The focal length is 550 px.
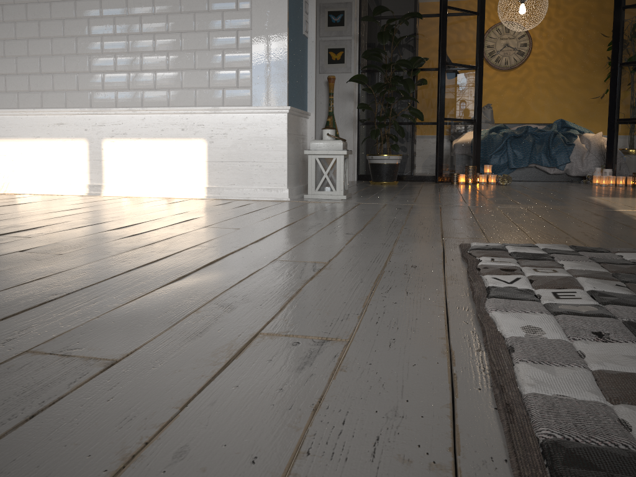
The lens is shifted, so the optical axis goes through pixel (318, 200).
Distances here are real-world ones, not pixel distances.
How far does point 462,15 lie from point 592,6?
3.56 m

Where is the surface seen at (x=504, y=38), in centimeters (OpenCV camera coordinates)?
(279, -242, 821)

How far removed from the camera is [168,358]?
81 centimetres

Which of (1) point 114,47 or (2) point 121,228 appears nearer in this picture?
(2) point 121,228

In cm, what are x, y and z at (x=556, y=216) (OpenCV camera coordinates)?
(118, 8, 272)

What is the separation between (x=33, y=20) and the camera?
3770 millimetres

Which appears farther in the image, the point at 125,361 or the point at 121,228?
the point at 121,228

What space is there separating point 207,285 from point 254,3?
8.52ft

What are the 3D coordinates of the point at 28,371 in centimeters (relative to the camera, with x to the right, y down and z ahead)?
(-40, 24, 76)

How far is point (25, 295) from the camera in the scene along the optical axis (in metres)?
1.16

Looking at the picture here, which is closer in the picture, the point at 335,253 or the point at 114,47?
the point at 335,253

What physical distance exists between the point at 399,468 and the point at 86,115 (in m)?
3.74

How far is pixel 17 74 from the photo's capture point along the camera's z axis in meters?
3.84

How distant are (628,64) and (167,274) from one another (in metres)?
5.55

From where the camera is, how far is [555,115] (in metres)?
8.19

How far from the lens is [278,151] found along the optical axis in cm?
350

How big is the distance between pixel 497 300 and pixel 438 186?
14.1 ft

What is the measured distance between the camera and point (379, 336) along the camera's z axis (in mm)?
903

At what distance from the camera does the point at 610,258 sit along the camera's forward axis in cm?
152

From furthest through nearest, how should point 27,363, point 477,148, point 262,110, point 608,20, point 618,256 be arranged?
point 608,20 → point 477,148 → point 262,110 → point 618,256 → point 27,363

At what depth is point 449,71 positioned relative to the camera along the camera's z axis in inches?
220

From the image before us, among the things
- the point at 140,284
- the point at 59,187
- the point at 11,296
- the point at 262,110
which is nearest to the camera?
the point at 11,296

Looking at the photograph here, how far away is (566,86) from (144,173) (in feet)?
22.1
